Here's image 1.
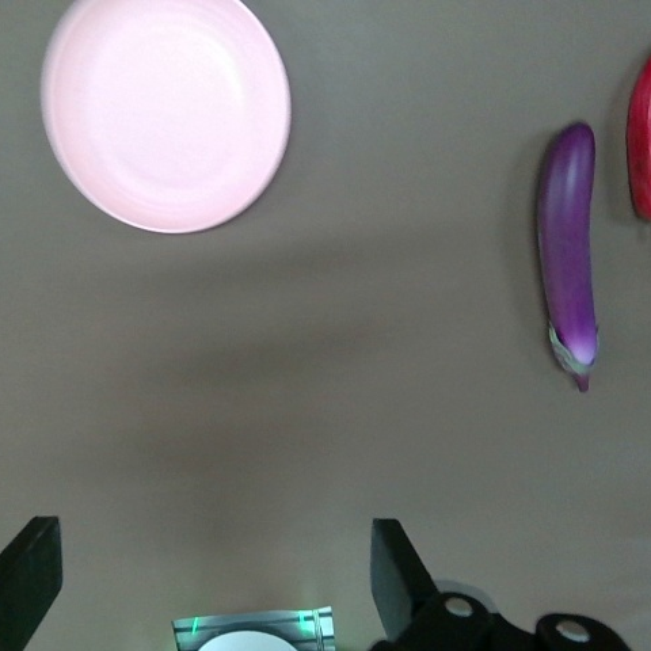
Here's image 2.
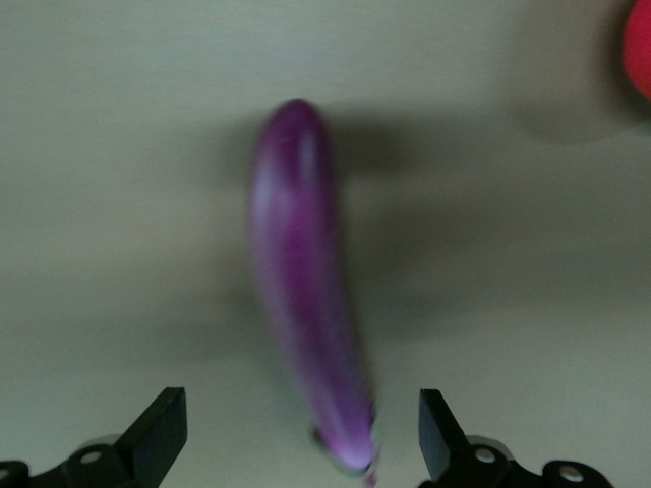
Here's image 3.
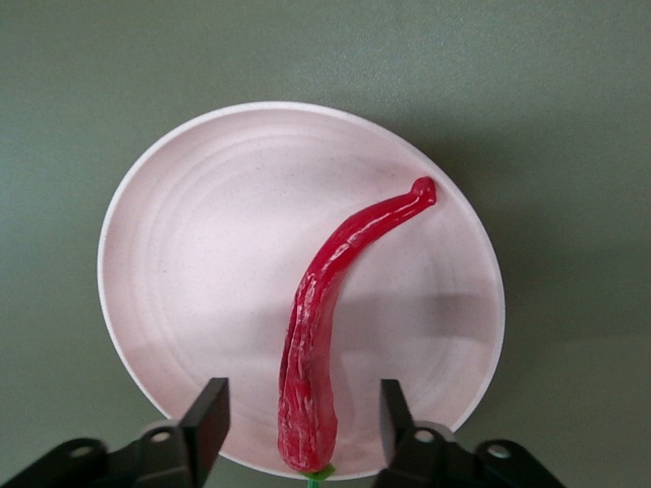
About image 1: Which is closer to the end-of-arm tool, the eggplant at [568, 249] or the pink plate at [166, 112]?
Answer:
pink plate
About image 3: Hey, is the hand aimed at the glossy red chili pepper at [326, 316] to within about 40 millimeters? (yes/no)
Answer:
yes
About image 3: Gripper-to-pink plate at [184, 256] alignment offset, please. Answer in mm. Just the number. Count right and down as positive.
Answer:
(-63, -55)
